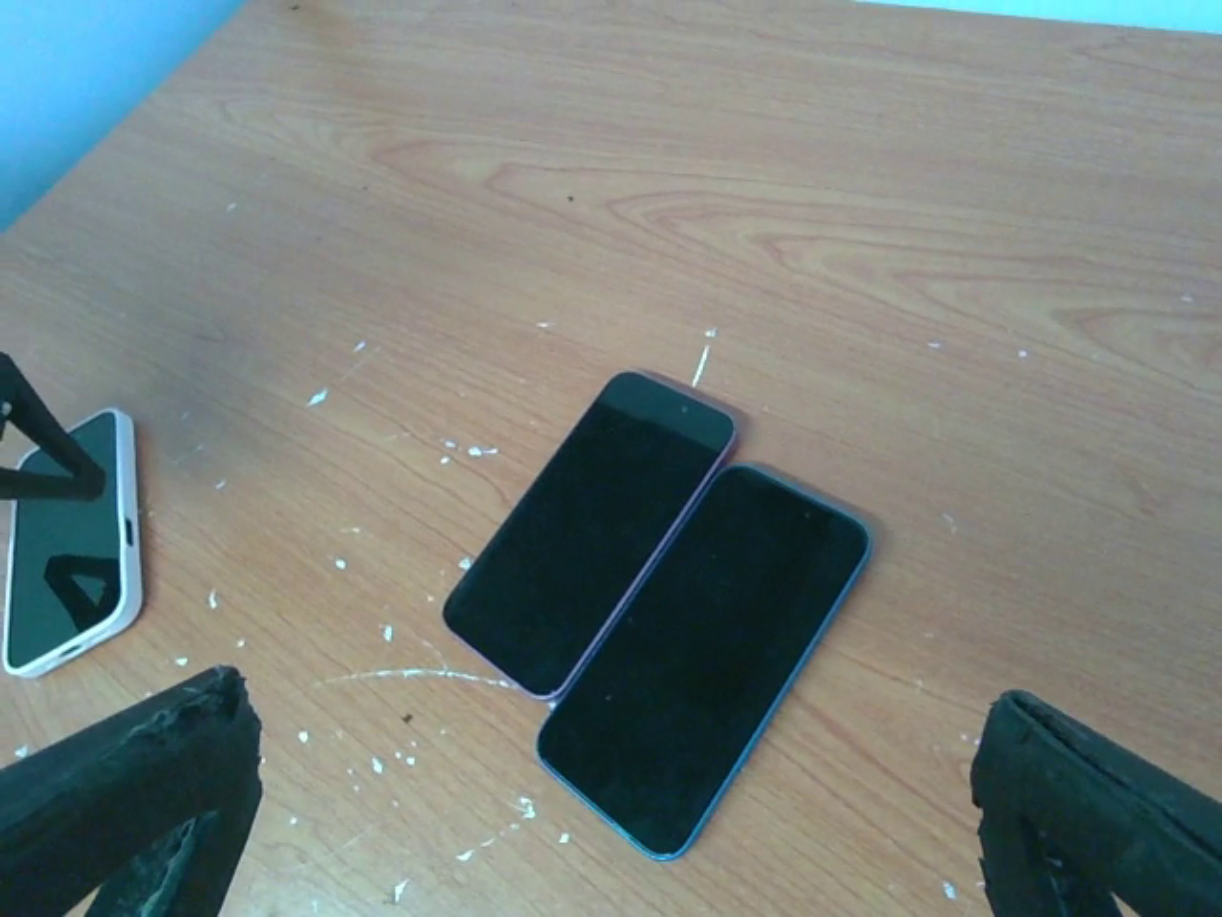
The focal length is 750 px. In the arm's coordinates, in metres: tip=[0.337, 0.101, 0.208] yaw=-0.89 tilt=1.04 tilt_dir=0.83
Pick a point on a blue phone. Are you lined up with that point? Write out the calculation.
Blue phone: pixel (669, 707)
Going straight down, the gripper lands at: (762, 830)
Error right in the image ≈ -0.030 m
Error up in the image ≈ 0.042 m
Image right, in the arm's axes = (cos(yaw), sin(yaw)) = (cos(-0.89), sin(-0.89)) = (0.629, -0.777)
Image up, in the arm's axes = (-sin(yaw), cos(yaw)) = (0.777, 0.629)
Move = error right × image right + error up × image up = -0.030 × (0.629, -0.777) + 0.042 × (0.777, 0.629) = (0.014, 0.050) m
New position = tip + move = (0.337, 0.101) + (0.014, 0.050) = (0.351, 0.151) m
Distance to move = √(0.014² + 0.050²) = 0.052 m
Lined up (within 0.02 m)? 0.052 ≥ 0.02, so no
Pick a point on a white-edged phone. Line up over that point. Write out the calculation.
White-edged phone: pixel (73, 591)
Going straight down, the gripper lands at: (762, 830)
Error right in the image ≈ -0.342 m
Error up in the image ≈ 0.116 m
Image right, in the arm's axes = (cos(yaw), sin(yaw)) = (cos(-0.89), sin(-0.89)) = (0.629, -0.777)
Image up, in the arm's axes = (-sin(yaw), cos(yaw)) = (0.777, 0.629)
Move = error right × image right + error up × image up = -0.342 × (0.629, -0.777) + 0.116 × (0.777, 0.629) = (-0.125, 0.339) m
New position = tip + move = (0.337, 0.101) + (-0.125, 0.339) = (0.212, 0.440) m
Distance to move = √((-0.125)² + 0.339²) = 0.361 m
Lined up before moving (within 0.02 m)? 0.361 ≥ 0.02, so no
